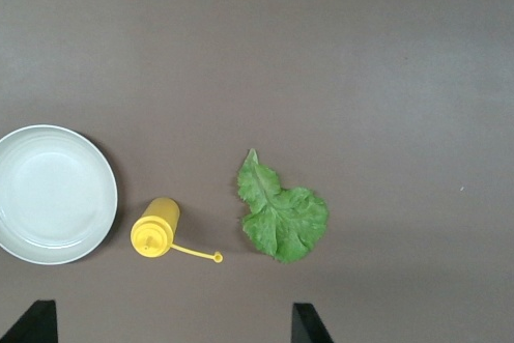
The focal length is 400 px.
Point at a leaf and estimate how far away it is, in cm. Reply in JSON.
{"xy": [283, 224], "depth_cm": 57.0}
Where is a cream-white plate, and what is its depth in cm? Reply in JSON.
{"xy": [47, 186], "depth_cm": 57.8}
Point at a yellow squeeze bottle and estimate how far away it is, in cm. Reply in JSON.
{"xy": [152, 232], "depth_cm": 43.1}
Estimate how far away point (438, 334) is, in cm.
61.0
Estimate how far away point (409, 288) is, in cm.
60.2
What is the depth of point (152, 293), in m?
0.602
